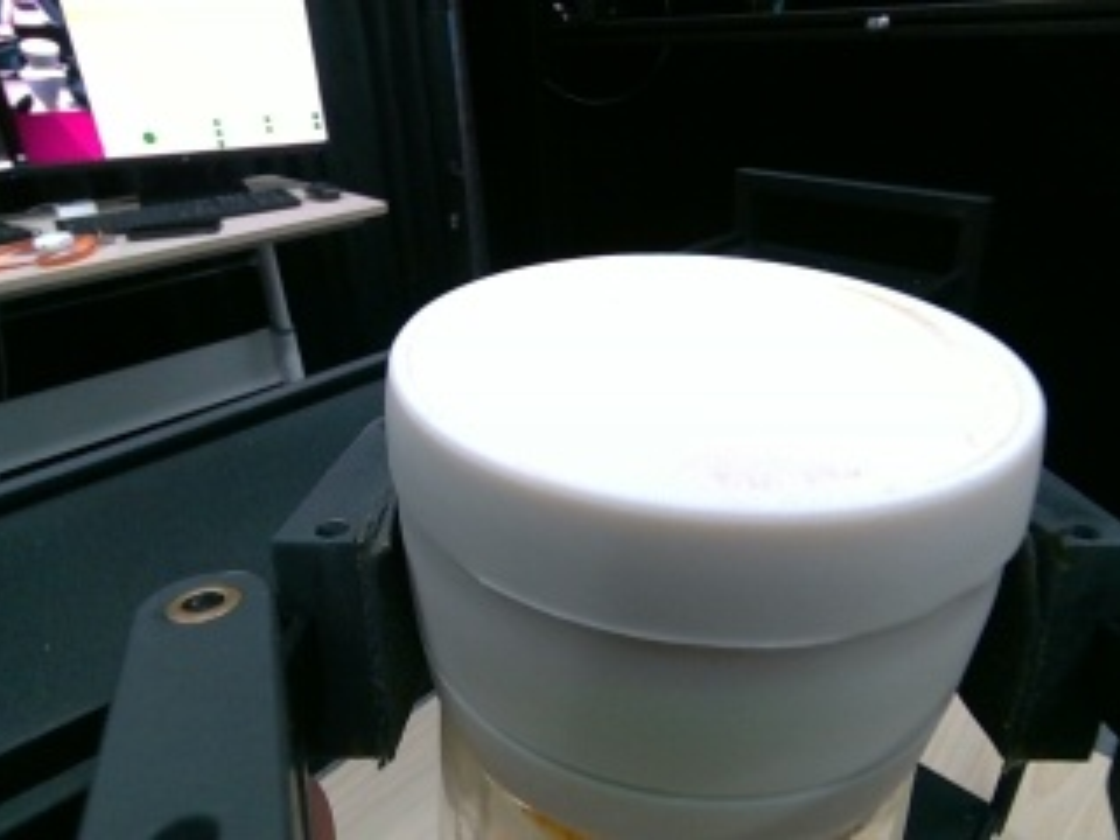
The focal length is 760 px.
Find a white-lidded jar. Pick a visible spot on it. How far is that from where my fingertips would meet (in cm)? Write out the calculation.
Where the fingertips would meet: pixel (670, 471), depth ≈ 11.4 cm
White-lidded jar: pixel (715, 442), depth ≈ 6.2 cm
Ahead = object depth - fingertip depth = 6.2 - 11.4 = -5.2 cm
Right of the fingertips ≈ -0.1 cm
Down from the fingertips ≈ -0.6 cm
Straight-line distance = sqrt(ahead^2 + right^2 + down^2) = sqrt((-5.2)^2 + (-0.1)^2 + (-0.6)^2) = 5.2 cm
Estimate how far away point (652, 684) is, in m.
0.060
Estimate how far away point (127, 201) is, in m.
1.424
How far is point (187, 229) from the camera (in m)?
1.263
